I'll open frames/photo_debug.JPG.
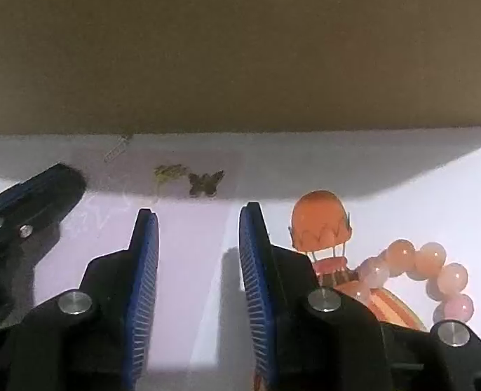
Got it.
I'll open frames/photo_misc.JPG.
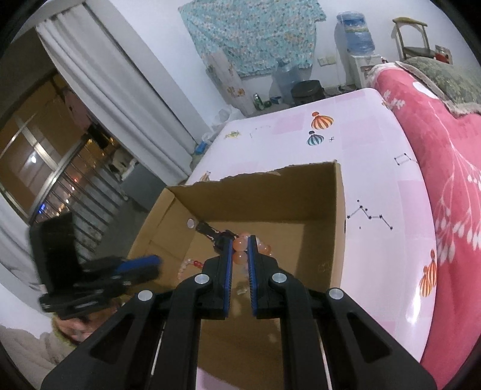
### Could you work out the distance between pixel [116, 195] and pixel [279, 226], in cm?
255.9 cm.

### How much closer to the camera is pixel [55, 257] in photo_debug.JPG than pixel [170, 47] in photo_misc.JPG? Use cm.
101.3 cm.

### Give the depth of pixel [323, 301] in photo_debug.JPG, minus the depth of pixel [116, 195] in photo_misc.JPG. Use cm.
-207.9 cm.

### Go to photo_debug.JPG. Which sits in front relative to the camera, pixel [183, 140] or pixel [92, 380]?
Pixel [92, 380].

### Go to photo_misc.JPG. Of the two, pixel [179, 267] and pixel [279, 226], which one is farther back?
Pixel [179, 267].

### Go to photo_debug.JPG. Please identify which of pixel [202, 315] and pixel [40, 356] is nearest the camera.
Pixel [40, 356].

